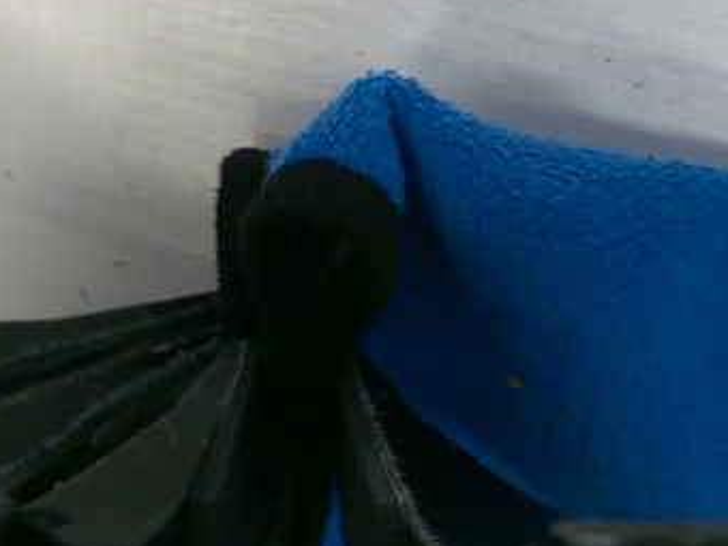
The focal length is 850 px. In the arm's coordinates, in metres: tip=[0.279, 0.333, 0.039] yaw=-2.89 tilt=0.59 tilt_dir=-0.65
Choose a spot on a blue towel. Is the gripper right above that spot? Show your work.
Blue towel: at (654, 337)
Where the gripper would land: (294, 365)
Offset right in the picture ≈ 0.057 m
Offset up in the picture ≈ 0.020 m
Picture right, in the arm's axes = (cos(yaw), sin(yaw)) = (cos(-2.89), sin(-2.89)) = (-0.969, -0.249)
Picture up, in the arm's axes = (-sin(yaw), cos(yaw)) = (0.249, -0.969)
Move = offset right × picture right + offset up × picture up = 0.057 × (-0.969, -0.249) + 0.020 × (0.249, -0.969) = (-0.050, -0.034) m
Goal = tip + move = (0.279, 0.333) + (-0.050, -0.034) = (0.229, 0.299) m
Length of the move = √((-0.050)² + (-0.034)²) = 0.060 m
Lined up (within 0.02 m)? 0.060 ≥ 0.02, so no
